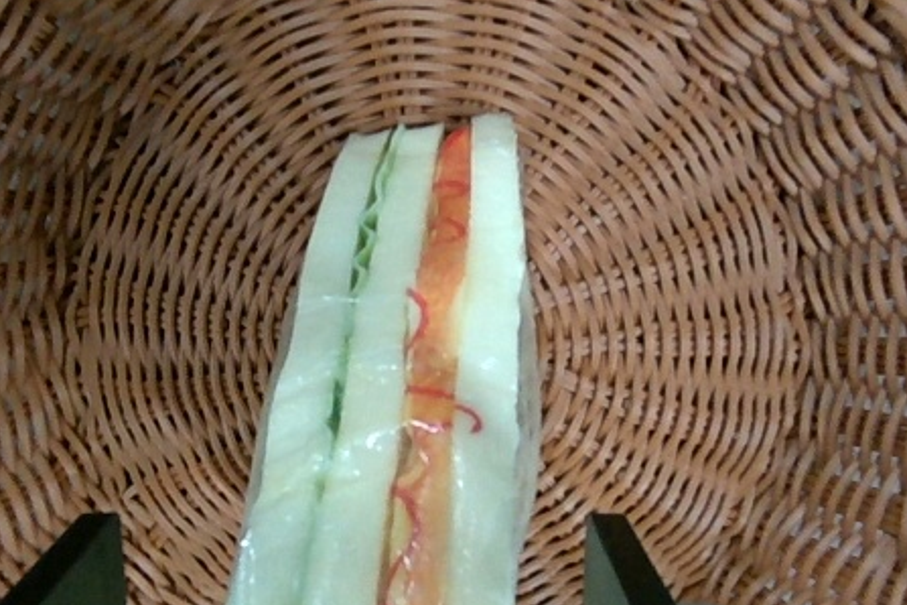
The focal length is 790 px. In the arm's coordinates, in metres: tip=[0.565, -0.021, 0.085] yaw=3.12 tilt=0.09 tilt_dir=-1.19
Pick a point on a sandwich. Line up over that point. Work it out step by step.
Sandwich: pixel (404, 445)
Going straight down, the gripper lands at: (361, 524)
Error right in the image ≈ 0.011 m
Error up in the image ≈ 0.020 m
Image right, in the arm's axes = (cos(yaw), sin(yaw)) = (cos(3.12), sin(3.12)) = (-1.000, 0.022)
Image up, in the arm's axes = (-sin(yaw), cos(yaw)) = (-0.022, -1.000)
Move = error right * image right + error up * image up = 0.011 * (-1.000, 0.022) + 0.020 * (-0.022, -1.000) = (-0.011, -0.020) m
Goal = tip + move = (0.565, -0.021) + (-0.011, -0.020) = (0.554, -0.041) m
Distance to move = sqrt((-0.011)^2 + (-0.020)^2) = 0.023 m
Lined up already (within 0.02 m)? 0.023 >= 0.02, so no
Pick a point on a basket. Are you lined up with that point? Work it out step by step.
Basket: pixel (739, 181)
Going straight down, the gripper lands at: (361, 524)
Error right in the image ≈ 0.101 m
Error up in the image ≈ 0.071 m
Image right, in the arm's axes = (cos(yaw), sin(yaw)) = (cos(3.12), sin(3.12)) = (-1.000, 0.022)
Image up, in the arm's axes = (-sin(yaw), cos(yaw)) = (-0.022, -1.000)
Move = error right * image right + error up * image up = 0.101 * (-1.000, 0.022) + 0.071 * (-0.022, -1.000) = (-0.103, -0.069) m
Goal = tip + move = (0.565, -0.021) + (-0.103, -0.069) = (0.462, -0.090) m
Distance to move = sqrt((-0.103)^2 + (-0.069)^2) = 0.124 m
Lined up (within 0.02 m)? 0.124 >= 0.02, so no
